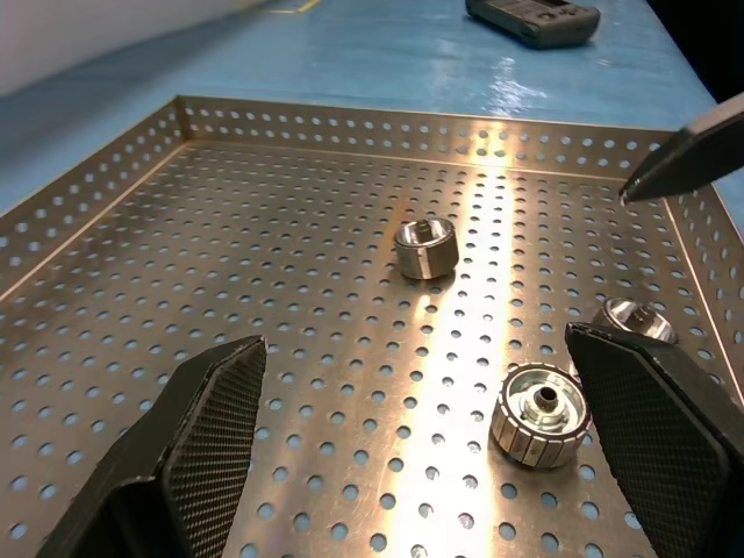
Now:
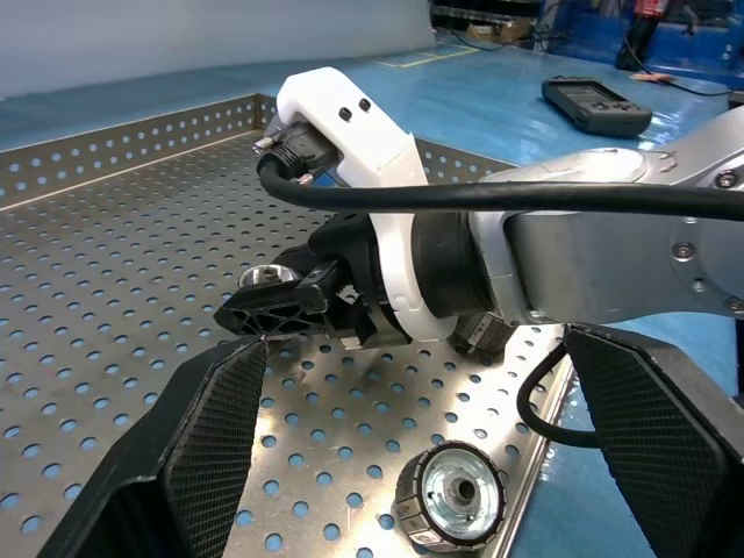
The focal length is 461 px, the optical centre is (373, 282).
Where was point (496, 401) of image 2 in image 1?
hidden
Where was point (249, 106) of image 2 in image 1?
[172, 115]
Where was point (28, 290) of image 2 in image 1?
[33, 503]
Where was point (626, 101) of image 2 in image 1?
[567, 4]
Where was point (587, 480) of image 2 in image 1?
out of view
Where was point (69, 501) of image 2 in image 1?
out of view
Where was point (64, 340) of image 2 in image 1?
out of view
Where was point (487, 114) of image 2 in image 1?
[430, 52]
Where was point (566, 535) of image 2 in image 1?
out of view
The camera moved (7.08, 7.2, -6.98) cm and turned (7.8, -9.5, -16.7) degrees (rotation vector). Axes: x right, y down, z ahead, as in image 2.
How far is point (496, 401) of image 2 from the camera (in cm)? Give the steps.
In image 1: hidden, so can't triangulate
Depth by eye: about 22.5 cm
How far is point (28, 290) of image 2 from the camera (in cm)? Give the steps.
In image 1: (33, 503)
Lens distortion: small
Corrected for the turn = (33, 503) rotated by (-7.8, 9.5, 16.7) degrees = (70, 460)
Disparity in y = 460 - 290 = 170 px
Pixels from centre = 460 - 282 = 178 px
Depth = (focal length * move down - pixels from centre * move ahead) / disparity = (461 * 7.2 - 178 * (-6.98)) / 170 = (3319.2 - (-1242.44)) / 170 = 4561.64 / 170 = 26.8 cm
